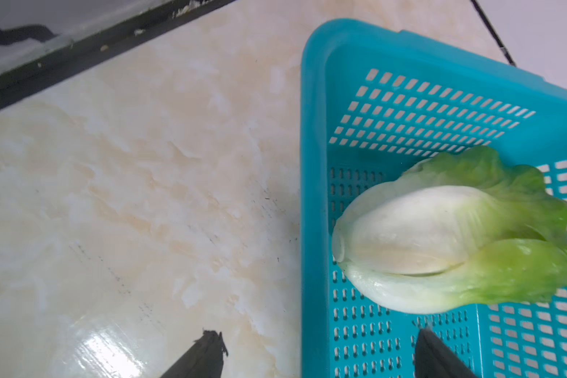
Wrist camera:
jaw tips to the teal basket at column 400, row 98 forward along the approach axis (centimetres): 13.6
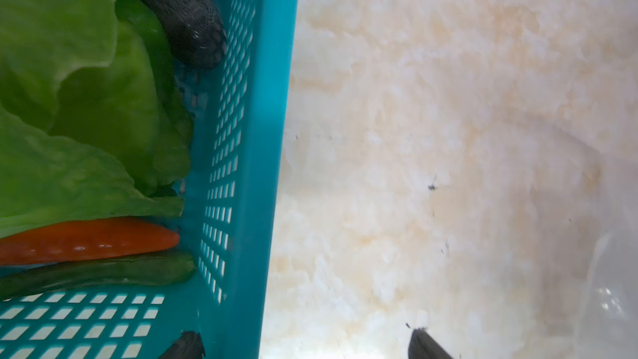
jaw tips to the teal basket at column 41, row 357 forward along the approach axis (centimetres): 1.3
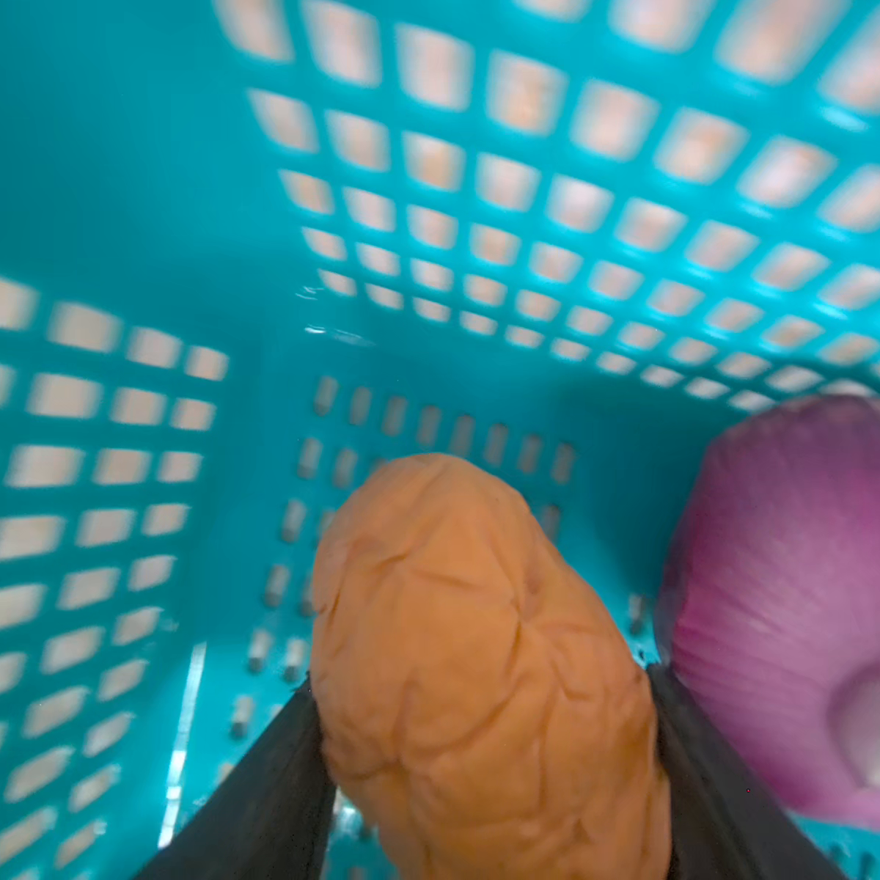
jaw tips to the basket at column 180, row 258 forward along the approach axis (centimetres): 3.1
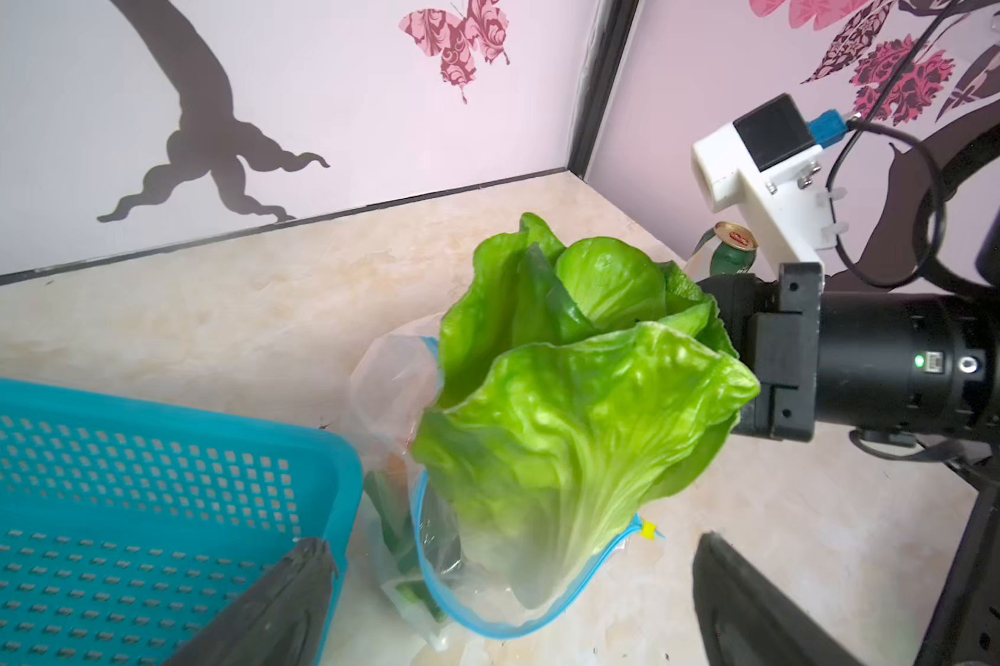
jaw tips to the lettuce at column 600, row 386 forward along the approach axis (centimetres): 3.5
